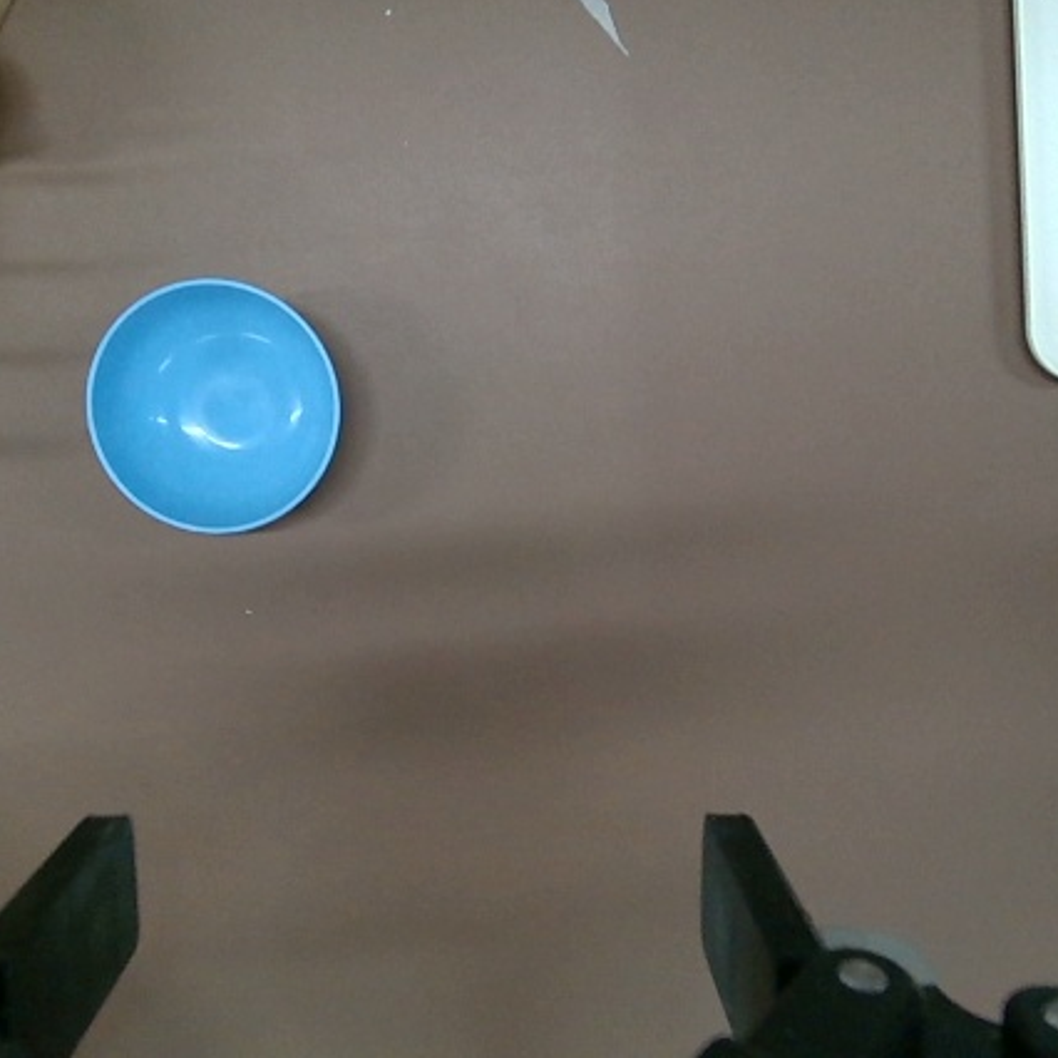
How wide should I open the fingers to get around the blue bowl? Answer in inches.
5.2
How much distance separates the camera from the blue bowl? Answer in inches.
21.2
